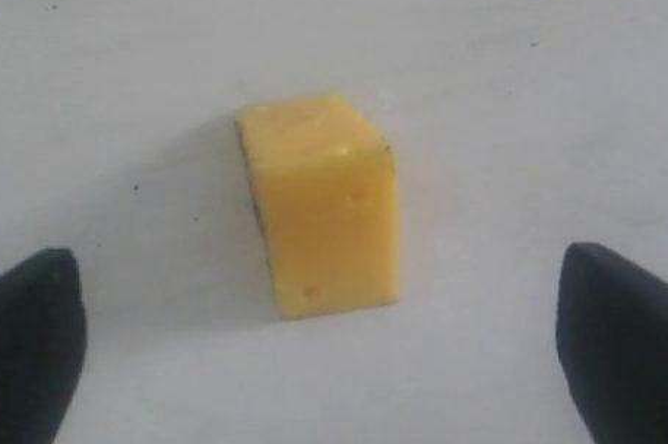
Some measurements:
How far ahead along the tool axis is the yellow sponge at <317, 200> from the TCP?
Close to 0.042 meters.

